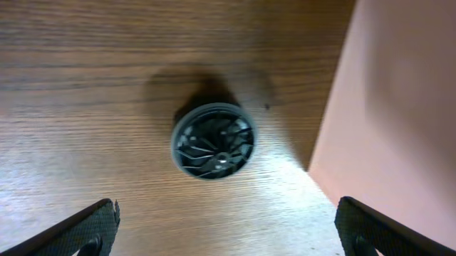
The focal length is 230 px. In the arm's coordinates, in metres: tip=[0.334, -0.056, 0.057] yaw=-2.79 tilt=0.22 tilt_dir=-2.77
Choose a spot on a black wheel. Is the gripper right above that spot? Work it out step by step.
Black wheel: at (214, 134)
Spot straight below the gripper: (210, 149)
Error right in the image ≈ 0.003 m
Error up in the image ≈ 0.010 m
Image right, in the arm's axes = (cos(yaw), sin(yaw)) = (cos(-2.79), sin(-2.79)) = (-0.939, -0.344)
Image up, in the arm's axes = (-sin(yaw), cos(yaw)) = (0.344, -0.939)
Move = error right × image right + error up × image up = 0.003 × (-0.939, -0.344) + 0.010 × (0.344, -0.939) = (0.001, -0.010) m
New position = tip + move = (0.334, -0.056) + (0.001, -0.010) = (0.335, -0.066) m
Length of the move = √(0.001² + (-0.010)²) = 0.010 m
Lined up (within 0.02 m)? 0.010 < 0.02, so yes
